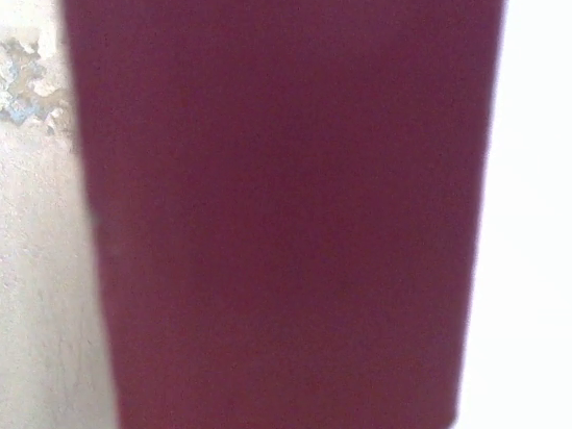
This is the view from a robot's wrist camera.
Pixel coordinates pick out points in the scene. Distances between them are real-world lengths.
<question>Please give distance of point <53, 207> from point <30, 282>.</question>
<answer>4.2 cm.</answer>
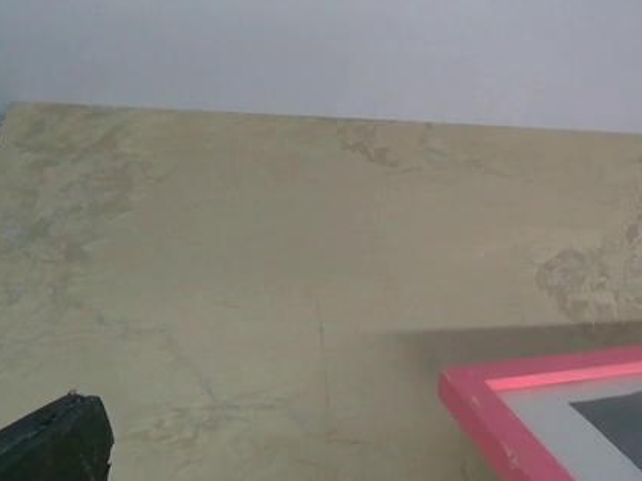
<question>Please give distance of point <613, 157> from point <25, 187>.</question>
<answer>52.5 cm.</answer>
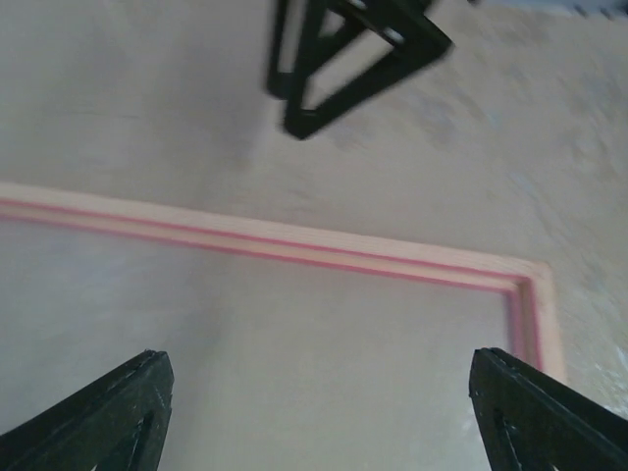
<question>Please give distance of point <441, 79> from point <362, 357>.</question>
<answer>27.2 cm.</answer>
